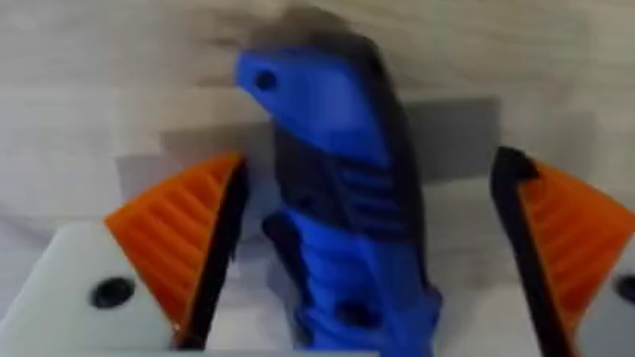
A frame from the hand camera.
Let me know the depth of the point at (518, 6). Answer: ~19.2 centimeters.
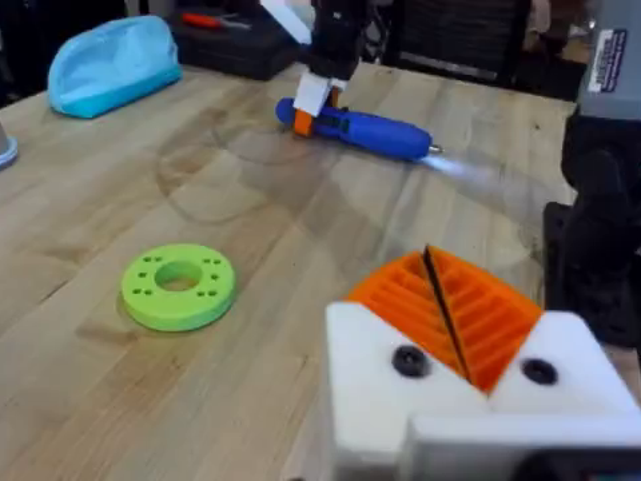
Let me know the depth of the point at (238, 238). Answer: ~46.5 centimeters.
